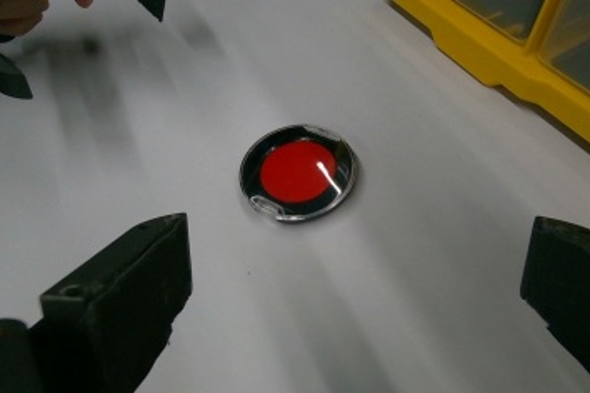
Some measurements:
The red disc has a width of 4 centimeters.
